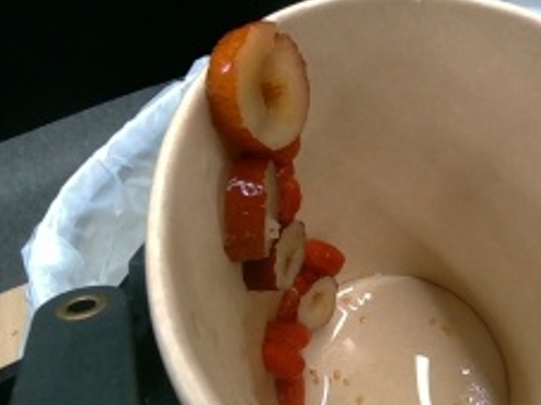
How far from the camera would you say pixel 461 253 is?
0.15 metres

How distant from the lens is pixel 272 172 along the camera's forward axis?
9.1cm

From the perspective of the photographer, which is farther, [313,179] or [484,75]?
[313,179]

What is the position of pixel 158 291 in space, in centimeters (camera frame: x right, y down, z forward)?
(-1.3, 1.1, 6.5)

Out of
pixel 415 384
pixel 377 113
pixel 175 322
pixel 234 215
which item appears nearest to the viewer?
pixel 175 322

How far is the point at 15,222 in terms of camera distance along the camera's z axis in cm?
147.3

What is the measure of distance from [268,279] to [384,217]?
0.220 ft

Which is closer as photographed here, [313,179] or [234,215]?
[234,215]

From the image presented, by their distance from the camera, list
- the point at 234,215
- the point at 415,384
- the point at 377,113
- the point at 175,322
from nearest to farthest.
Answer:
the point at 175,322, the point at 234,215, the point at 377,113, the point at 415,384

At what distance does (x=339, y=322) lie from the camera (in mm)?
162

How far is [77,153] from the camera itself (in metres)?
1.59

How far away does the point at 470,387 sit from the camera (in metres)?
0.14

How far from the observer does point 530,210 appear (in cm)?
10.5

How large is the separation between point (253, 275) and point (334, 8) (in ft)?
0.17

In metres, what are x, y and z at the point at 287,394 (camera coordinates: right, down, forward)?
(0.005, 0.046, 0.128)

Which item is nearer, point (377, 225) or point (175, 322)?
point (175, 322)

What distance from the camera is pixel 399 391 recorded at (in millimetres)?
142

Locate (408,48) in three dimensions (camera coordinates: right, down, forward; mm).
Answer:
(28, -31, 99)

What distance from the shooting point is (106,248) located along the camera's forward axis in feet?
0.83

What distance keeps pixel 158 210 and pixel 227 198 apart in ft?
0.07

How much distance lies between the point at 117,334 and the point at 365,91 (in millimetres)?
70

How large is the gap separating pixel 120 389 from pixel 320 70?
0.07 metres

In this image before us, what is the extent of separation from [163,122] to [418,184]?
0.16 meters
